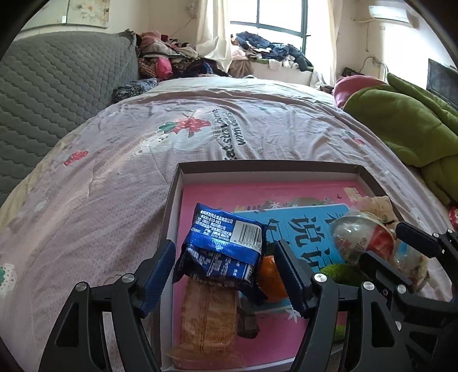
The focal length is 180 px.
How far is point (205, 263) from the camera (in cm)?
10.3
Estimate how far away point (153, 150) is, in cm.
29.1
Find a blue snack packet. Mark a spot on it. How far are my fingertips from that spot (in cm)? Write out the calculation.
Where the fingertips would meet: pixel (226, 242), depth: about 13.1 cm
Blue snack packet: pixel (225, 245), depth: about 11.1 cm
Forward = object depth - fingertip depth = 11.1 - 13.1 = -2.0 cm
Right of the fingertips: about -0.1 cm
Down from the fingertips: about -0.3 cm
Distance = sqrt(forward^2 + right^2 + down^2) = sqrt((-2.0)^2 + (-0.1)^2 + (-0.3)^2) = 2.0 cm
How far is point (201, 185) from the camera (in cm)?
23.0
